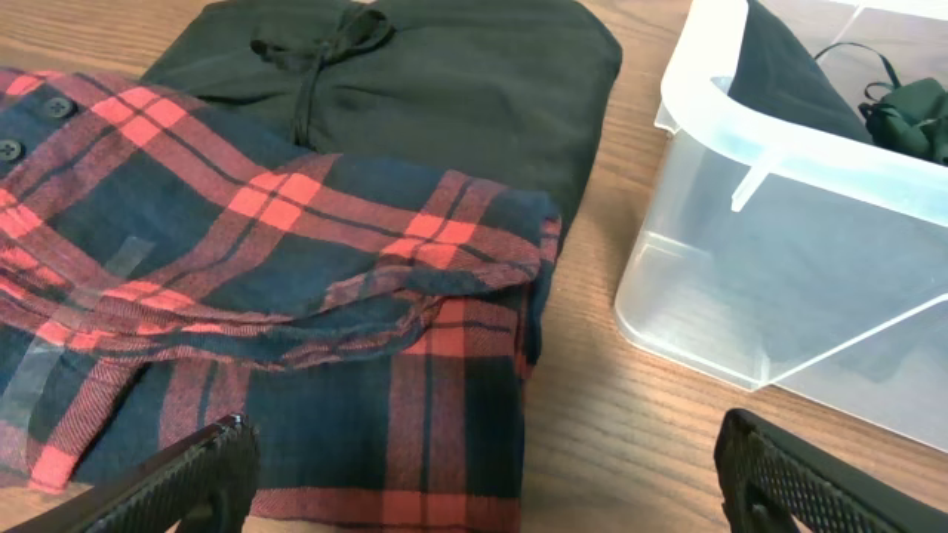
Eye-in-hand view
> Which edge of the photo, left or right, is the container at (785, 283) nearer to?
right
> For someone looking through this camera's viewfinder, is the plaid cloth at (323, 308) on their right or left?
left
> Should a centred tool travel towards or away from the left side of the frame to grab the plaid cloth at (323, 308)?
towards
